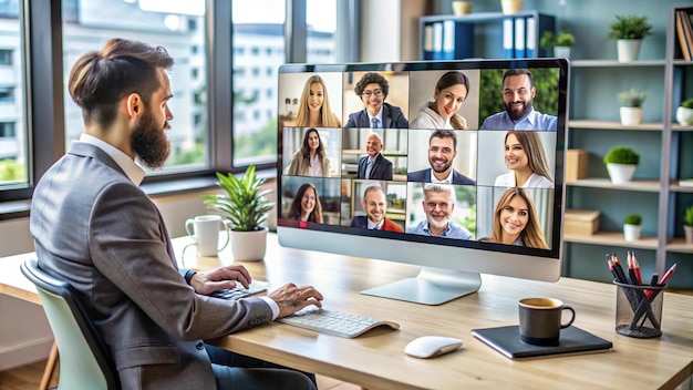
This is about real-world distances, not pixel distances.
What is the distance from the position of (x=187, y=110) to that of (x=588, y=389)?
3228 mm

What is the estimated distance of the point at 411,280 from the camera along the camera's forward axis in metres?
2.11

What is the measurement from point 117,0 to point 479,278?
2.52m

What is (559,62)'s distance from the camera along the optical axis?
5.85ft

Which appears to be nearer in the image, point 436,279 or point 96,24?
point 436,279

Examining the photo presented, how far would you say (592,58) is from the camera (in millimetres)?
4789

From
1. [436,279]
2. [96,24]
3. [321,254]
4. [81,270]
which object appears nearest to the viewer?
[81,270]

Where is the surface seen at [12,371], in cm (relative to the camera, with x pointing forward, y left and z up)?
(329, 133, -70)

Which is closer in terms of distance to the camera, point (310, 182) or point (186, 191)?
point (310, 182)

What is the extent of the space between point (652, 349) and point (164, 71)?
116 cm

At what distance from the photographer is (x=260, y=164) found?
4.63 metres

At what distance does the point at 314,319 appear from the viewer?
1.74 metres

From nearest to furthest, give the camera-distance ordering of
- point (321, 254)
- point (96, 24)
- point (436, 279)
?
point (436, 279) < point (321, 254) < point (96, 24)

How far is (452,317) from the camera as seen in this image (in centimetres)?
179

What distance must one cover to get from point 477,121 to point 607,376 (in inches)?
27.2

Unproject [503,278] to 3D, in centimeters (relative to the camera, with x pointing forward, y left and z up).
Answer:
(219, -41, -22)

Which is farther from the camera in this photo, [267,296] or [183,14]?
[183,14]

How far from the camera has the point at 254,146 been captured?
4672 mm

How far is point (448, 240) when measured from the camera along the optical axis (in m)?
1.96

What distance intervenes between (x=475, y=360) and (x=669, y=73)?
3298 millimetres

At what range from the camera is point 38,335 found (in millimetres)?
3410

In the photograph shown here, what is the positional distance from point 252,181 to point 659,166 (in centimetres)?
300

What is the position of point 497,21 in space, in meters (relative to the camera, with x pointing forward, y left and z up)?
(5.06, -0.92, 1.06)
